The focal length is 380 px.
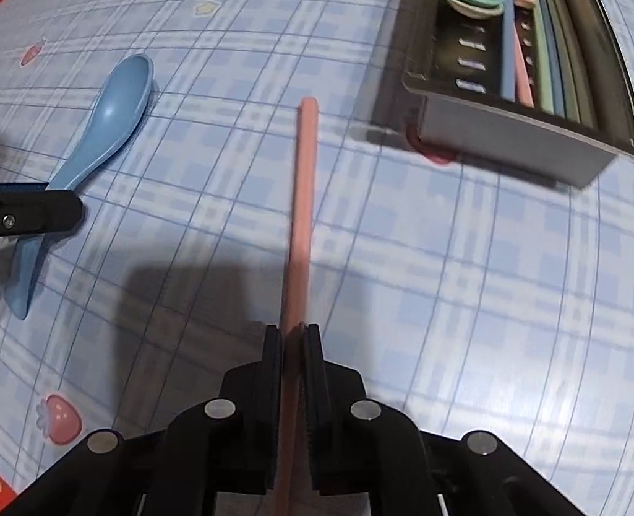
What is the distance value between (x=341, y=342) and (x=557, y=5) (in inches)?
8.79

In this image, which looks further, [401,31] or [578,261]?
[401,31]

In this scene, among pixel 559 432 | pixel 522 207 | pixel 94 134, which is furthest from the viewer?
pixel 94 134

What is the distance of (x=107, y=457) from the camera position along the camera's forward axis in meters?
0.060

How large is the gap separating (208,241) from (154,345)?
0.047 metres

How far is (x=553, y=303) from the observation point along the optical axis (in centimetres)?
12.5

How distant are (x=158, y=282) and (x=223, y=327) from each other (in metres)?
0.035

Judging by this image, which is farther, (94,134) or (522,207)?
(94,134)

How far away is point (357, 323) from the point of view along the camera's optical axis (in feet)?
0.436

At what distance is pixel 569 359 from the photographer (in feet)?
0.387

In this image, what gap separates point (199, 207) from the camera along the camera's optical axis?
153mm

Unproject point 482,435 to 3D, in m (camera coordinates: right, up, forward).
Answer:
(0.037, -0.039, 0.071)

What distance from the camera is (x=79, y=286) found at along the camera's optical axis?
15.0 cm

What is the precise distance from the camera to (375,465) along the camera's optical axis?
2.62 inches

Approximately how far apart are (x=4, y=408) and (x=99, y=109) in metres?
0.167

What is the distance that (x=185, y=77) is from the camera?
0.178m

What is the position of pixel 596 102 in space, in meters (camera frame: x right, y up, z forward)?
(0.127, 0.066, 0.126)

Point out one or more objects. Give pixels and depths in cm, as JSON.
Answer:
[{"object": "metal utensil tray", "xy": [594, 153], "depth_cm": 10.8}, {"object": "tablecloth", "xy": [477, 321], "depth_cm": 12.8}, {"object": "pink chopstick", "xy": [301, 204], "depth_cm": 14.7}]
